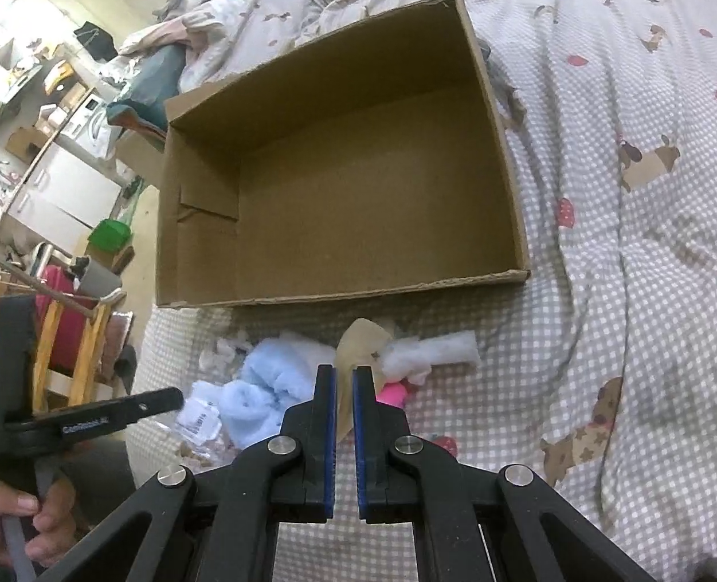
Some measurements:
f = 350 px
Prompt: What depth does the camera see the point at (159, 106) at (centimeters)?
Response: 53.7cm

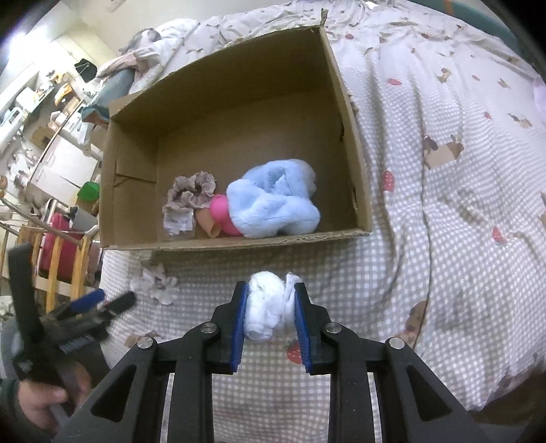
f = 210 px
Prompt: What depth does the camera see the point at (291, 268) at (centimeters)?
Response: 19.4cm

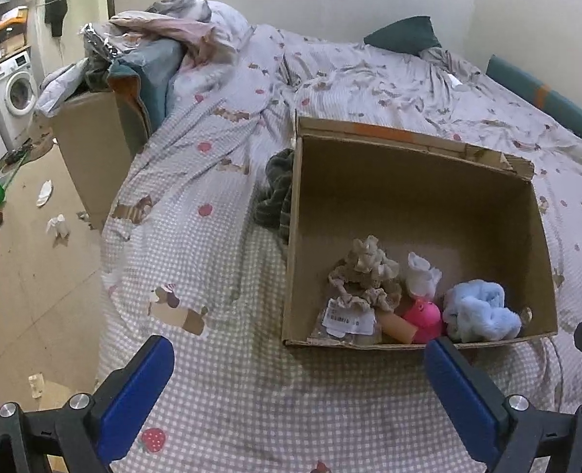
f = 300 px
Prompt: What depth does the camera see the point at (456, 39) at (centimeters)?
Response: 138.1cm

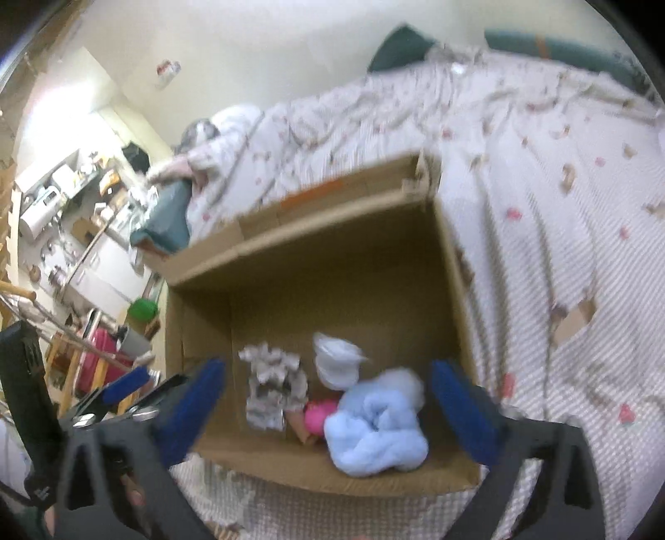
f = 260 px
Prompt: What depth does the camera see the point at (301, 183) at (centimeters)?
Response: 56.0cm

